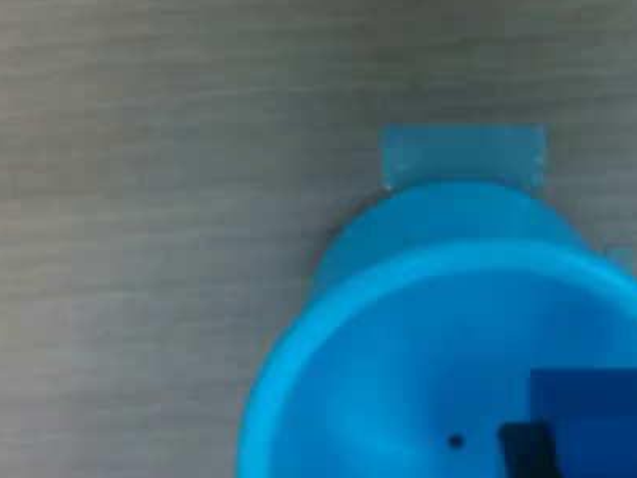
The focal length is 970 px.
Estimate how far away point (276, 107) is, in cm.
25.5
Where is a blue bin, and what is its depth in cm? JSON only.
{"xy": [457, 287], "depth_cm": 26.5}
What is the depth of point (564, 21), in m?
0.253
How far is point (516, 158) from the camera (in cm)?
26.1
